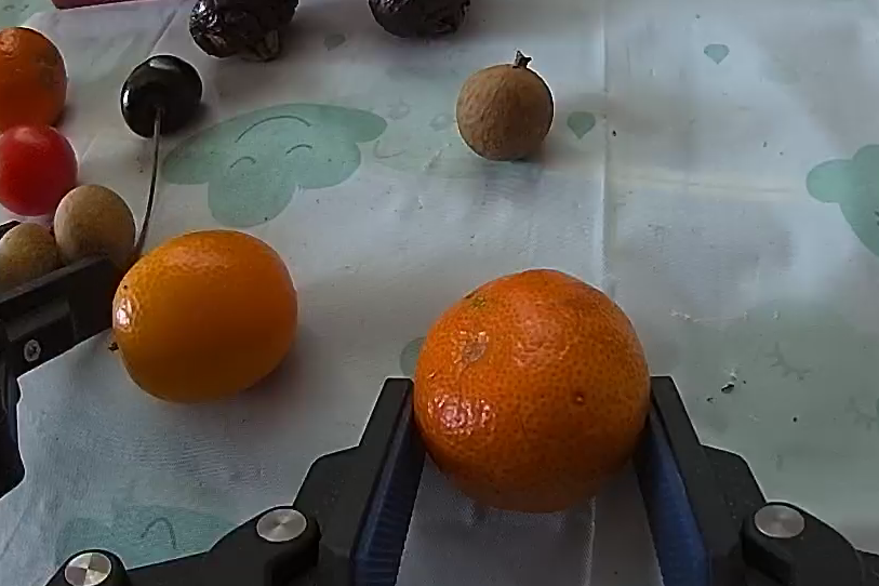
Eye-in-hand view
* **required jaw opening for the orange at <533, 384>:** 38 mm.
